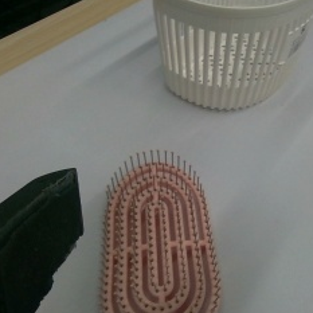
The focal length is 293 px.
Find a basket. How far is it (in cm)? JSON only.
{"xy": [234, 54], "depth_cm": 22.4}
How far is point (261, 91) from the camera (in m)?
0.267
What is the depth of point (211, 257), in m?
0.190
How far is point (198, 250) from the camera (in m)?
0.191
